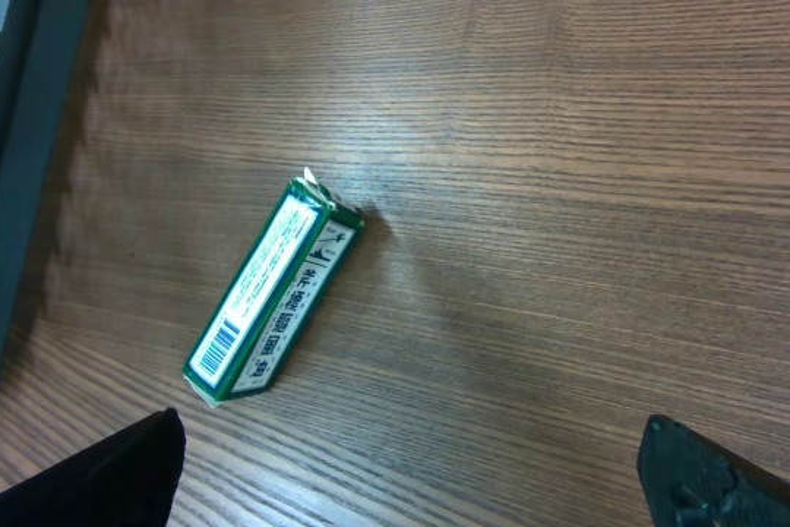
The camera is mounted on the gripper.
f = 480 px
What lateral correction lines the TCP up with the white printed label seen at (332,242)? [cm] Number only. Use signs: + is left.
3.4
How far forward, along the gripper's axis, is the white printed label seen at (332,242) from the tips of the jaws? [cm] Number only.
11.7
